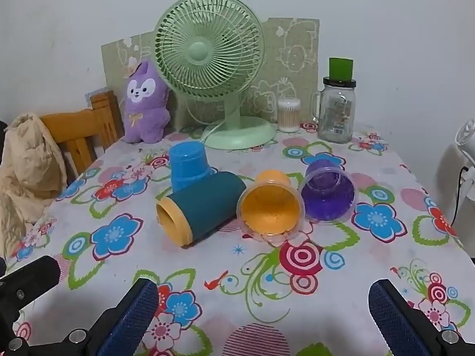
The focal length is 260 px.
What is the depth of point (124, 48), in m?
0.530
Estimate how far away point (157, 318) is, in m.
0.225
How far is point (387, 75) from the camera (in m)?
0.559
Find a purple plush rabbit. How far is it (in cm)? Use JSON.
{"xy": [145, 114], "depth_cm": 55.1}
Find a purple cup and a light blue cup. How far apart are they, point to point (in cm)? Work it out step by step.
Purple cup: pixel (328, 191), depth ≈ 36.8 cm
Light blue cup: pixel (189, 166), depth ≈ 33.8 cm
Gap across the image ≈ 19.9 cm
Depth gap = 36.8 - 33.8 = 3.0 cm
Total distance = √(gap across the image² + depth gap²) = √(19.9² + 3.0²) = 20.1 cm
